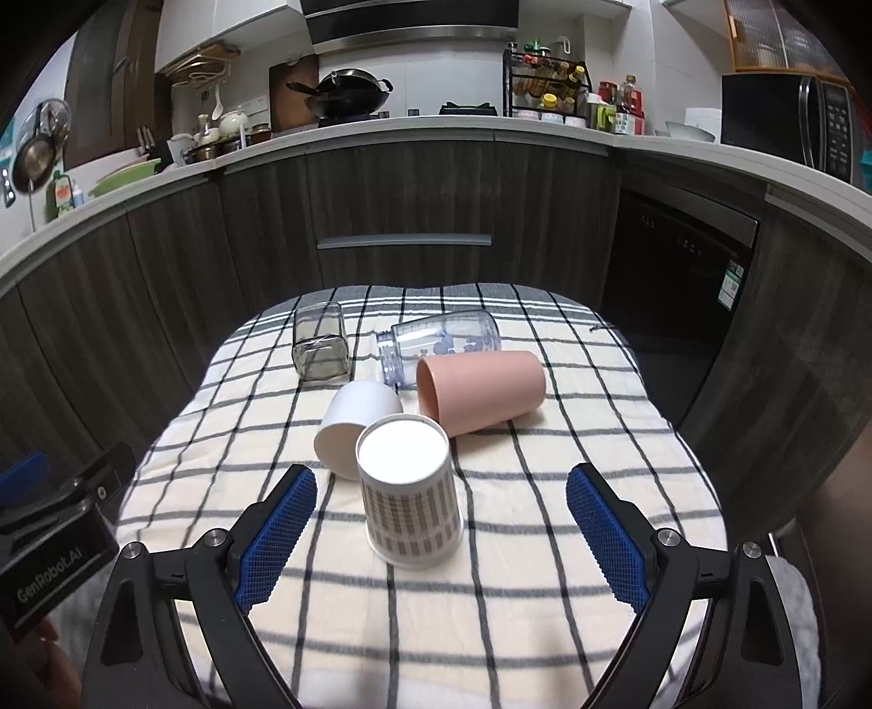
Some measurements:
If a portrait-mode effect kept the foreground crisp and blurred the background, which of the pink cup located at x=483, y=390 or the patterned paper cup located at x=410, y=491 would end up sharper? the patterned paper cup
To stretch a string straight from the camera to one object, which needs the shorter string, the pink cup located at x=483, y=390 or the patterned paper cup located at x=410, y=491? the patterned paper cup
